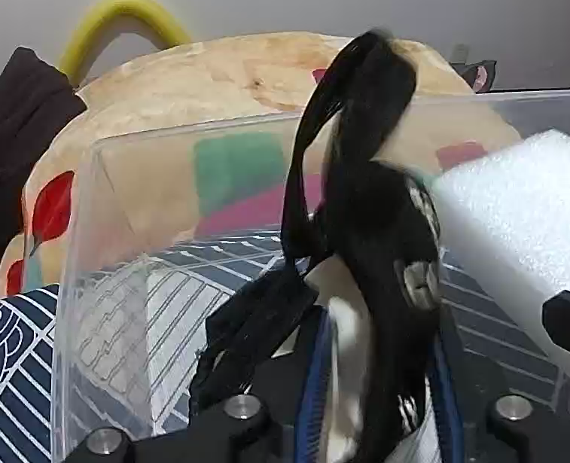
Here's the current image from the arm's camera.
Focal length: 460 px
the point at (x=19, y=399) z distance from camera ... 0.18 meters.
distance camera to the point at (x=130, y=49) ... 1.35 meters.
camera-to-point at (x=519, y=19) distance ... 1.63 meters.
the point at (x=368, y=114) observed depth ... 0.11 meters.
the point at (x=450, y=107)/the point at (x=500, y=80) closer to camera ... The point at (x=450, y=107).
